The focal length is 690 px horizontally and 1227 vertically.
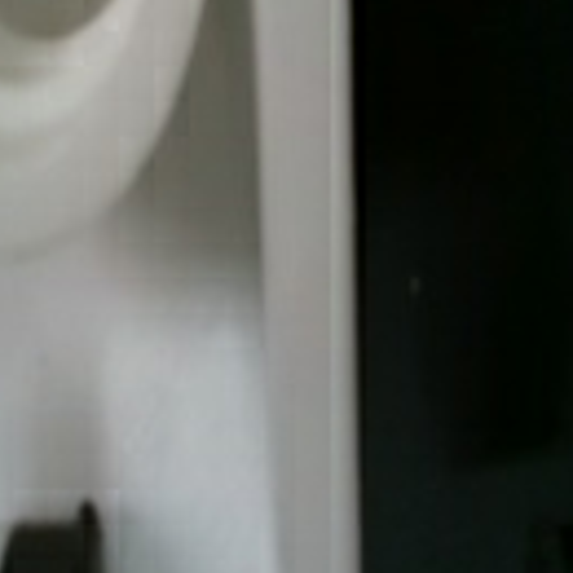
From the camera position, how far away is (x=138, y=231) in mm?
82

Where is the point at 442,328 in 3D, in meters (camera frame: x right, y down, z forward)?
(0.020, 0.003, 0.090)

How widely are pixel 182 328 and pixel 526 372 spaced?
45 mm

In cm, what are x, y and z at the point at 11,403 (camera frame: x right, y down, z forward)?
(-3.4, 0.8, 8.5)

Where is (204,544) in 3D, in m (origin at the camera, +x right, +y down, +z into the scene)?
(-0.011, 0.019, 0.093)

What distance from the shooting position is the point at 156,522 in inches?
3.59

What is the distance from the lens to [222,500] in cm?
9.1

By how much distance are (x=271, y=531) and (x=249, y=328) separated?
0.02 m

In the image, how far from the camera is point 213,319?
0.09m

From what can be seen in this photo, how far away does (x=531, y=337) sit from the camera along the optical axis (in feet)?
0.30

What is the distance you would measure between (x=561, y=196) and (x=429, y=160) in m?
0.02

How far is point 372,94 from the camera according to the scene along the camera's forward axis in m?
0.08

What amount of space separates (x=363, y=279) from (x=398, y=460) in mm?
16

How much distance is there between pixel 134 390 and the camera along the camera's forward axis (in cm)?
8.7

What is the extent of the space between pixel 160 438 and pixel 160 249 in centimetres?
1.4

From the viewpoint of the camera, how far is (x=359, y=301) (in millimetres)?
88

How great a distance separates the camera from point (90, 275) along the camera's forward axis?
8.3 centimetres
